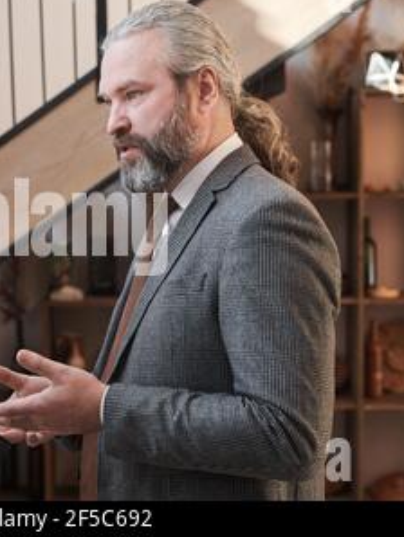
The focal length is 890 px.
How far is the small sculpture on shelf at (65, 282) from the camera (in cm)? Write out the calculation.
Edges: (68, 256), (68, 302)
Actual size ≈ 17.2 cm
Size in pixels = 302 - 256 = 46 px
Distance from the camera = focal length × actual size / size in pixels = 890 × 17.2 / 46 = 332.8 cm
